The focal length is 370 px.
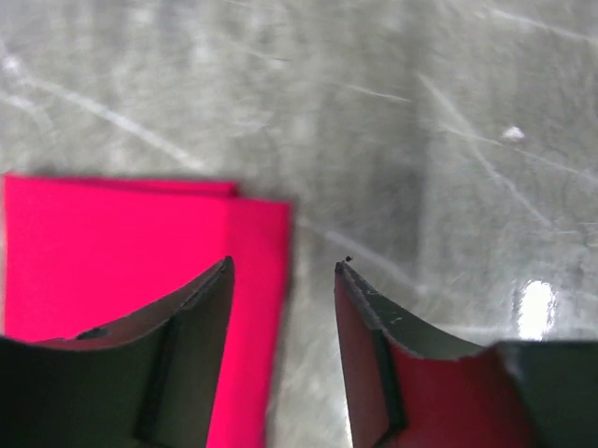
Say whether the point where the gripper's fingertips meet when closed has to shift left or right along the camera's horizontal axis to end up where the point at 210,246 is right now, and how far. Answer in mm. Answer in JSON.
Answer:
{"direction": "left", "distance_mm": 43}

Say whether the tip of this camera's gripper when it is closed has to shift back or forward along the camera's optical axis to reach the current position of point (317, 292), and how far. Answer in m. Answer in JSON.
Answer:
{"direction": "forward", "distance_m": 0.051}

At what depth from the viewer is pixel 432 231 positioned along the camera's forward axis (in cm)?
17.7

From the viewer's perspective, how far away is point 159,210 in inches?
8.56

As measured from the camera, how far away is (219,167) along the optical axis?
22.1 centimetres

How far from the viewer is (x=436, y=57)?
0.174 metres

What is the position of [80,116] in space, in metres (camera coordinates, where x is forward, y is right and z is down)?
(0.265, -0.159, -0.081)

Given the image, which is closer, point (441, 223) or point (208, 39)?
point (441, 223)

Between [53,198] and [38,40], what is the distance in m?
0.133

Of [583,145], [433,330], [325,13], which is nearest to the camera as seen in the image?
[433,330]

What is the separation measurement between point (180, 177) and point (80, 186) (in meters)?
0.070

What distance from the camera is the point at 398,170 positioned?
0.182 metres

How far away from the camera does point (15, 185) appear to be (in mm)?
260

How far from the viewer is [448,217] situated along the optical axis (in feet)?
0.571

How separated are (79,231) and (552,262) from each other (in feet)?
0.882

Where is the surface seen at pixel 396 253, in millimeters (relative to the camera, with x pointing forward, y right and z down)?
(184, 50, 14)

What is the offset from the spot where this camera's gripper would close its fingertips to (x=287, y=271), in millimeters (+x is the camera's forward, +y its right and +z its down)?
(58, 0, 8)

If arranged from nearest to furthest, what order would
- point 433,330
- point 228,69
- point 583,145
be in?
point 433,330, point 583,145, point 228,69

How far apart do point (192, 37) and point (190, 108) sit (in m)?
0.044

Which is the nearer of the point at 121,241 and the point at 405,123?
the point at 405,123

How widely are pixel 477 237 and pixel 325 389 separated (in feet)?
0.372

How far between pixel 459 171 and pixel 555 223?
4.6 centimetres

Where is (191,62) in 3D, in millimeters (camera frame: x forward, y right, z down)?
(227, -67, -103)

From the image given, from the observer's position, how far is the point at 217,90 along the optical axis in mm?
220

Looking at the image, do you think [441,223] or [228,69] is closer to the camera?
[441,223]

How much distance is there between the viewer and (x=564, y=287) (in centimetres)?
15.8

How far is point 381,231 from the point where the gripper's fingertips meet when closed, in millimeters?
63
